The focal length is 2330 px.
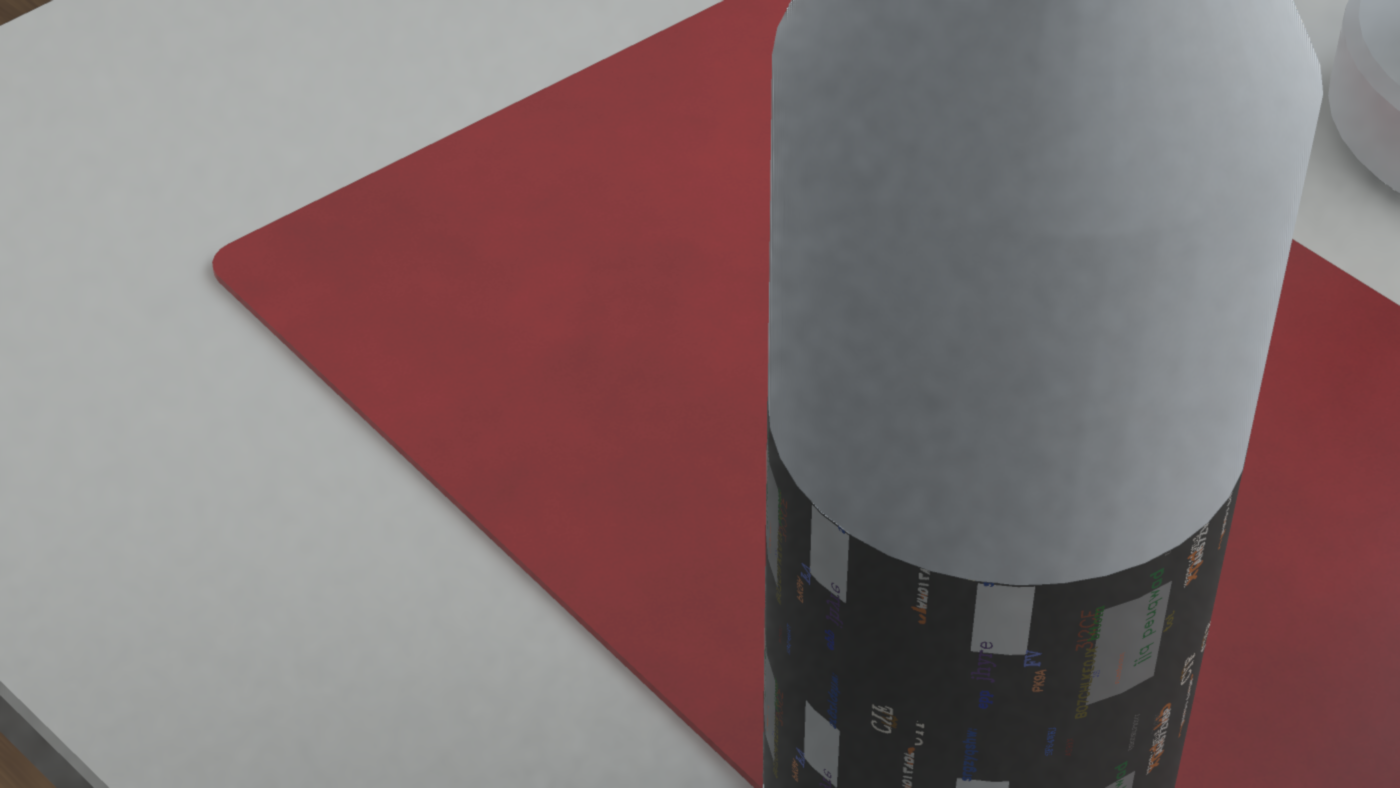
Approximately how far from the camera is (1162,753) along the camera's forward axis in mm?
454

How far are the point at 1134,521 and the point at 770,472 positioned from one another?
0.239 feet

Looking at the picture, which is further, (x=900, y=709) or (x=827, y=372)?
(x=900, y=709)

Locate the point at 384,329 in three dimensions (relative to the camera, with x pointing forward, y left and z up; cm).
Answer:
(67.7, 9.2, 1.9)

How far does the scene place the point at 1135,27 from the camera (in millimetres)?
336

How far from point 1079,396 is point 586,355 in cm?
31.5

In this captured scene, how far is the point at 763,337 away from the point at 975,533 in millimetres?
287

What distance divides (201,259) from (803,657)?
0.326 meters

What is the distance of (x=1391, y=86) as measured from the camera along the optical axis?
2.314ft

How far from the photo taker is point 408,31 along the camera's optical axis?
790mm

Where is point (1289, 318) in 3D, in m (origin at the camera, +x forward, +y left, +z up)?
(0.676, -0.171, 0.022)

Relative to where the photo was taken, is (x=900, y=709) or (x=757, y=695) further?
(x=757, y=695)

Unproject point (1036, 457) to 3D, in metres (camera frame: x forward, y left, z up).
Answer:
(0.376, -0.054, -0.010)

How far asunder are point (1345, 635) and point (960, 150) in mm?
292

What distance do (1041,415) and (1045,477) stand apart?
0.014 m

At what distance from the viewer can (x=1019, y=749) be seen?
429mm

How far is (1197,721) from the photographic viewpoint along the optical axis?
0.571m

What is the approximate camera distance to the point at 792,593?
0.436 meters

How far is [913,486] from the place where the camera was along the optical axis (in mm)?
388

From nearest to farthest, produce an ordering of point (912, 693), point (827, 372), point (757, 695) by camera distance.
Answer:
point (827, 372), point (912, 693), point (757, 695)

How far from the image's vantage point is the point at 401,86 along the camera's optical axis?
30.23 inches

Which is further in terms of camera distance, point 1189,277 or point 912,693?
point 912,693

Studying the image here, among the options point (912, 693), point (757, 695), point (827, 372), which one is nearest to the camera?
point (827, 372)
